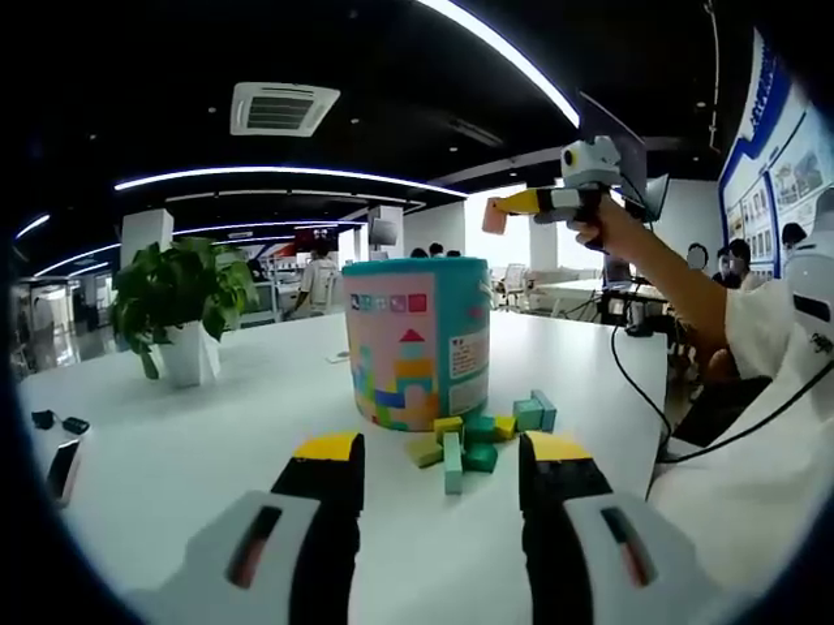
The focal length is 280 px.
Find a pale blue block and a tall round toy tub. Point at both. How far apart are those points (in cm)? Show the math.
Pale blue block: pixel (452, 461), depth ≈ 21.7 cm
Tall round toy tub: pixel (418, 311), depth ≈ 28.6 cm
Offset across the image ≈ 13.6 cm
Depth offset = 28.6 - 21.7 = 6.9 cm
Total distance = sqrt(offset across the image^2 + depth offset^2) = sqrt(13.6^2 + 6.9^2) = 15.3 cm
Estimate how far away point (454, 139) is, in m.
3.537
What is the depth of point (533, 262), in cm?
491.2
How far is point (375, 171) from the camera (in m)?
4.535
